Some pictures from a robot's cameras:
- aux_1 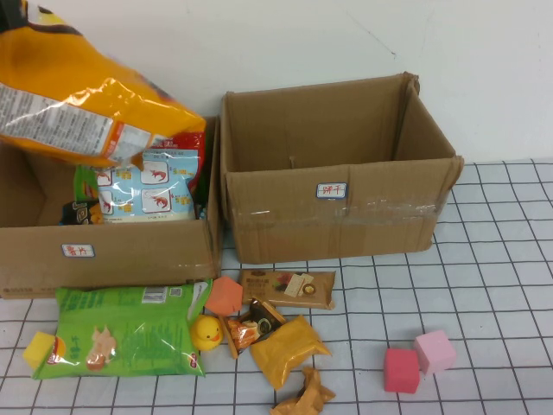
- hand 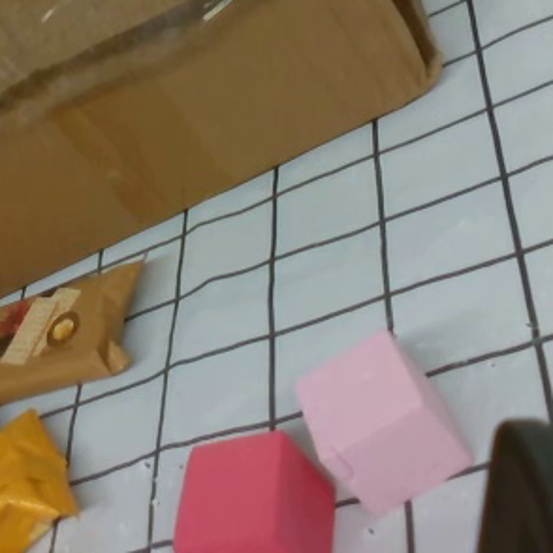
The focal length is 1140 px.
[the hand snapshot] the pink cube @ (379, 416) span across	4.2 cm
